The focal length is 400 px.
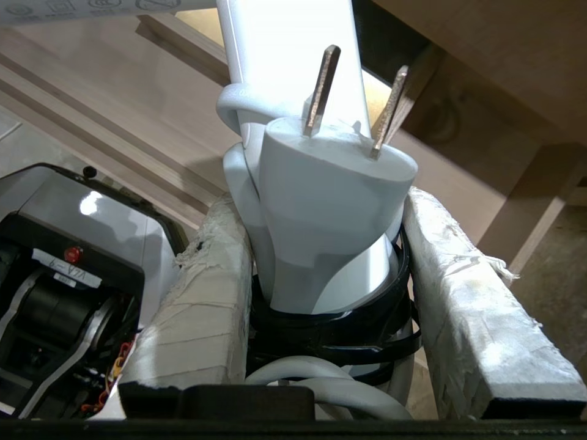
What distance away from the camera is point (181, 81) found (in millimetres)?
578

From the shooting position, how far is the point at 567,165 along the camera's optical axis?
56.5 centimetres

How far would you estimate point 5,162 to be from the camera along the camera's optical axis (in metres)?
0.79

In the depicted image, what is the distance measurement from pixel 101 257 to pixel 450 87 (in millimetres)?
634

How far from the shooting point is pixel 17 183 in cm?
63.1

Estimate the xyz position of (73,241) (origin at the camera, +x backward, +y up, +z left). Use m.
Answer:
(-0.635, -0.035, 0.359)

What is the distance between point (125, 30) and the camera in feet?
1.85

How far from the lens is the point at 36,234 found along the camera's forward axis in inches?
25.04

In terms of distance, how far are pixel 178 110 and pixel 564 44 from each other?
0.48 meters

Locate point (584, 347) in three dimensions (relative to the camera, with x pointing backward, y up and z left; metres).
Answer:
(-0.522, -0.173, -0.395)

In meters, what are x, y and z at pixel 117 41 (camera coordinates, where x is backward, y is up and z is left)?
(-0.567, 0.261, 0.257)

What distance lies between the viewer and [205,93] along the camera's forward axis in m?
0.58

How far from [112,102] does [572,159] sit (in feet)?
2.23

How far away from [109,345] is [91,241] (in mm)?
215

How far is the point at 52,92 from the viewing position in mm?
575

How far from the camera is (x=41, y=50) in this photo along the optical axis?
565 mm

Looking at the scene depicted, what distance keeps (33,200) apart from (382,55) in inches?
24.37

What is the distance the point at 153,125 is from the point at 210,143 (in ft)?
0.29
